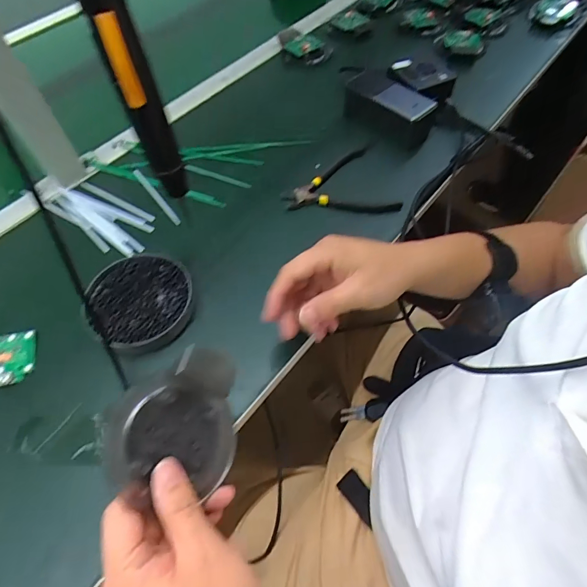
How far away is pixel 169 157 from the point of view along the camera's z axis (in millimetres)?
365

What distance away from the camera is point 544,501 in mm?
224

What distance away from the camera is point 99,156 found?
56.6cm

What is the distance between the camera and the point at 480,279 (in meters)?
0.407

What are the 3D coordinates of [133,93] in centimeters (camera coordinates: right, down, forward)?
(-12.0, -15.0, 29.1)

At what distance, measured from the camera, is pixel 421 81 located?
0.564m

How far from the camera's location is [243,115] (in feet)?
2.223

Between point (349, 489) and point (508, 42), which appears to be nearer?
point (349, 489)

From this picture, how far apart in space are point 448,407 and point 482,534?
0.410 feet

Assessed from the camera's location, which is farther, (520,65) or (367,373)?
(520,65)

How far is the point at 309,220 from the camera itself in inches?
19.61

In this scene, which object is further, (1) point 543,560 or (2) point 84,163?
(2) point 84,163

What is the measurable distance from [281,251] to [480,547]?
1.136ft

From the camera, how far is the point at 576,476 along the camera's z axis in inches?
8.34

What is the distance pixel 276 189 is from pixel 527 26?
616 mm

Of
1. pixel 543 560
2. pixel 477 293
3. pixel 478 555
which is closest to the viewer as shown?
pixel 543 560

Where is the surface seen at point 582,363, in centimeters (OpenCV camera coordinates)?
(17.2, 4.2, 23.2)

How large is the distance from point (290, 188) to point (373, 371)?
0.299 m

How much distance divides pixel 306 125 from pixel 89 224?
34.2 centimetres

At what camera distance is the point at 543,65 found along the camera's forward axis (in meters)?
0.687

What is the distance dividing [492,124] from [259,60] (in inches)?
16.25

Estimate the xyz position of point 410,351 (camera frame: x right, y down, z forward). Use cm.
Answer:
(17.2, 8.5, 57.0)

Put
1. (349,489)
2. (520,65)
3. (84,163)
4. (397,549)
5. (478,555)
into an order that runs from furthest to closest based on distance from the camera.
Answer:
1. (520,65)
2. (84,163)
3. (349,489)
4. (397,549)
5. (478,555)
